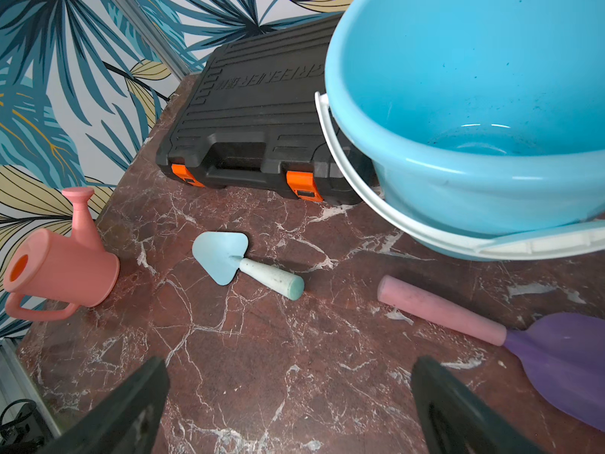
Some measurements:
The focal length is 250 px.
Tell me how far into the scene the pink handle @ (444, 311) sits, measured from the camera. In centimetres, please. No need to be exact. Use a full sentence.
The camera is separated from the pink handle @ (444, 311) by 24 cm.

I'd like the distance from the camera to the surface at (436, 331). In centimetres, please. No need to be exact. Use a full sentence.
Seen from the camera, the surface at (436, 331) lies at a depth of 25 cm.

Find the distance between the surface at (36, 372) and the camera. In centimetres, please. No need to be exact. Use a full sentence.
The depth at the surface at (36, 372) is 43 cm.

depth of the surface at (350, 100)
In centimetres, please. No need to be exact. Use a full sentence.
The distance between the lens and the surface at (350, 100) is 16 cm.

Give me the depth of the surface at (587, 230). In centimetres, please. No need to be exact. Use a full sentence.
The range from the camera to the surface at (587, 230) is 14 cm.

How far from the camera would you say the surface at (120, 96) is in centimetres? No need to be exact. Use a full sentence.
In camera coordinates, the surface at (120, 96) has a depth of 61 cm.

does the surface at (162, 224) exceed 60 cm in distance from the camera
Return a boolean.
False

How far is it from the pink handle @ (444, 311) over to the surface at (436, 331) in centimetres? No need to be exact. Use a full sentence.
Measured point to point, the pink handle @ (444, 311) and the surface at (436, 331) are 3 cm apart.

